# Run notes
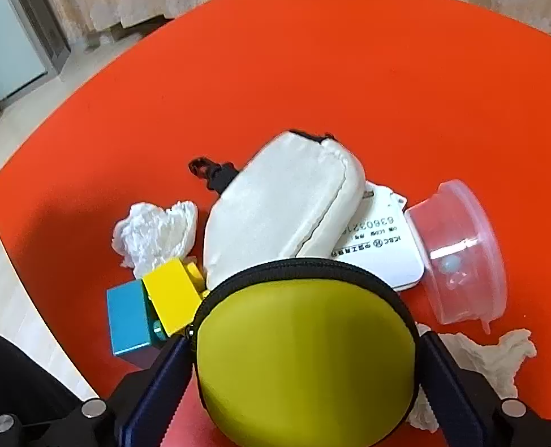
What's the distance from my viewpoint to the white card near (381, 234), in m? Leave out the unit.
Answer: 0.135
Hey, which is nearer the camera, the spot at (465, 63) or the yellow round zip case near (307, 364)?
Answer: yellow round zip case near (307, 364)
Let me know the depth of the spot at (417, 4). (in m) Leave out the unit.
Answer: 0.330
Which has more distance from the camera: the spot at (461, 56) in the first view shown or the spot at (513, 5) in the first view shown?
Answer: spot at (513, 5) in the first view shown
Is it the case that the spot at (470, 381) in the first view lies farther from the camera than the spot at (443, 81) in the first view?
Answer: no
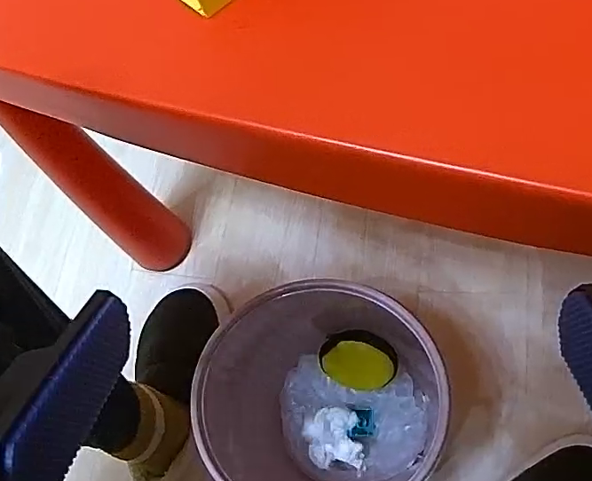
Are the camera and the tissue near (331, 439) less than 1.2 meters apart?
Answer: yes
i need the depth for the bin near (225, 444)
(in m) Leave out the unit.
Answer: 0.476
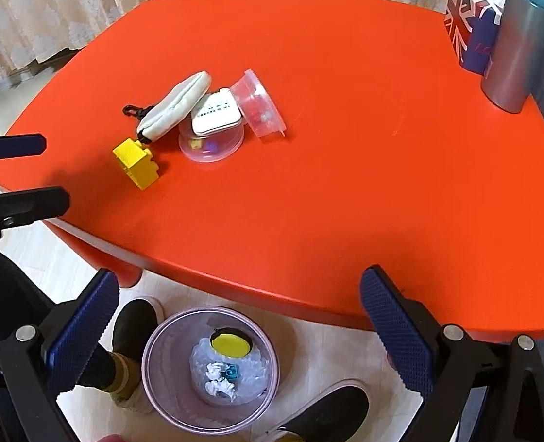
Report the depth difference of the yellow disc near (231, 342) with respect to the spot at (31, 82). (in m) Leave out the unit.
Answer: -0.790
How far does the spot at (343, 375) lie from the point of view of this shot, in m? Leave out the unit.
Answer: 0.568
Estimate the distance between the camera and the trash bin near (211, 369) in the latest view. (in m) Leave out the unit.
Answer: 0.540
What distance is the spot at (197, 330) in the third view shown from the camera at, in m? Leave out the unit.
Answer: 0.532
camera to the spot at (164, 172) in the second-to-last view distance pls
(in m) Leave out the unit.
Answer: 0.818
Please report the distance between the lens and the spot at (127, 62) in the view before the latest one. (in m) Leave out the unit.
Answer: 0.244
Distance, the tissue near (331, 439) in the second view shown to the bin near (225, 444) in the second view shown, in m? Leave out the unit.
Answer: 0.133
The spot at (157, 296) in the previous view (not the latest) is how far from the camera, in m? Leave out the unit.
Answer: 0.740
